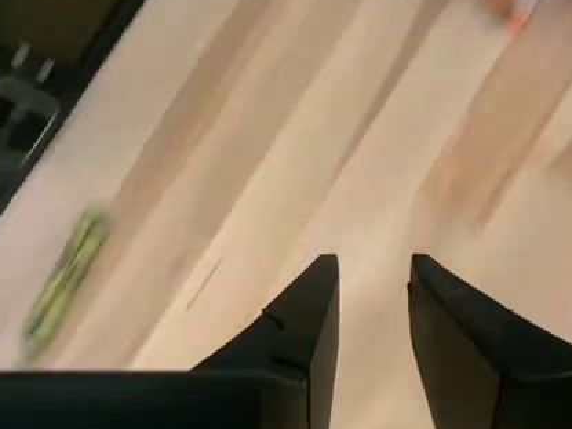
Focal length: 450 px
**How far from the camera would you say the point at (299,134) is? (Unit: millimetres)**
approximately 273 millimetres

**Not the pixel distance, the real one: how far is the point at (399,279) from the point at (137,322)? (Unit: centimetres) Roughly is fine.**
approximately 16 centimetres

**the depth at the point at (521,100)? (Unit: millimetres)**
approximately 239 millimetres

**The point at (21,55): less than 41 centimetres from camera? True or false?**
true

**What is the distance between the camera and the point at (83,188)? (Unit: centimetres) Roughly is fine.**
approximately 31 centimetres

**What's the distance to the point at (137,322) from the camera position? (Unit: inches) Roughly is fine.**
approximately 11 inches

